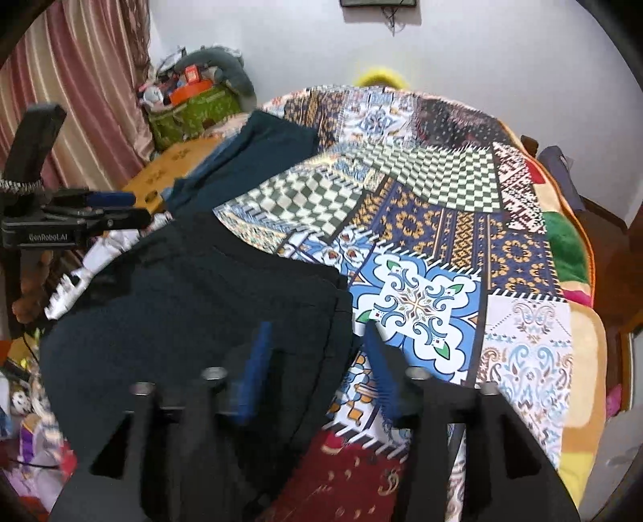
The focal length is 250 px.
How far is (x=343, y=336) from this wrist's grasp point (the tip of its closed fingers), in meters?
0.03

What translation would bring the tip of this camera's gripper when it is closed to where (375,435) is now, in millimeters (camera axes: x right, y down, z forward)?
(40, 77, 6)

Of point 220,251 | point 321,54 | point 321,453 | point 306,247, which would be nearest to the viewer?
point 321,453

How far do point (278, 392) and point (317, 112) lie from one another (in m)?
0.68

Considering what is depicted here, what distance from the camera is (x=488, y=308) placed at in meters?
0.19

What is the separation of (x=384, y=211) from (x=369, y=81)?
127.4 cm

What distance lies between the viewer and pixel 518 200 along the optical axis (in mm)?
279

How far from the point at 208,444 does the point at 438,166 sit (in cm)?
49.6

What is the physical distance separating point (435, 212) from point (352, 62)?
129.3 centimetres

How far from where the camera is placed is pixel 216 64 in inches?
42.88

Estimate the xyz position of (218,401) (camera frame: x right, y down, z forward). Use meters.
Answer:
(-0.029, 0.041, 0.062)

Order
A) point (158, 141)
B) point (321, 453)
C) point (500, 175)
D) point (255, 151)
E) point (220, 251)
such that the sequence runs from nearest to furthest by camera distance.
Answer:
point (321, 453)
point (220, 251)
point (500, 175)
point (255, 151)
point (158, 141)

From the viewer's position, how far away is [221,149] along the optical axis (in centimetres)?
51.0

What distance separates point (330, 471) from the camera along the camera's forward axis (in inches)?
4.50

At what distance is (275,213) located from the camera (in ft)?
0.99

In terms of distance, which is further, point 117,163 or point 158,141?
point 158,141

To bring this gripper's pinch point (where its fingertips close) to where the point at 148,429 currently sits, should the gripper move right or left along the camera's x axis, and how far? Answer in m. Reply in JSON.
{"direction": "left", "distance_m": 0.047}

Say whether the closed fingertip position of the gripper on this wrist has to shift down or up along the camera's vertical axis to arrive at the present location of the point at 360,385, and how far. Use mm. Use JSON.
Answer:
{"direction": "down", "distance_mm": 49}

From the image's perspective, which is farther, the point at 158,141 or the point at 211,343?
the point at 158,141

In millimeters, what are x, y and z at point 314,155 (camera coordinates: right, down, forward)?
(0, -249, 517)

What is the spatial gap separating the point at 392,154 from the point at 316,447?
17.21 inches

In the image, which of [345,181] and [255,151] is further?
[255,151]

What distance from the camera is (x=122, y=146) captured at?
3.806 ft

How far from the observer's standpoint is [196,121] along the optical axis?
1.21 metres

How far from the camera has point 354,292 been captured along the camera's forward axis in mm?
227

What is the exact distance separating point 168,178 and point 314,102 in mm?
490

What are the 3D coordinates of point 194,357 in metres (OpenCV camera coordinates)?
(-0.071, 0.054, 0.127)
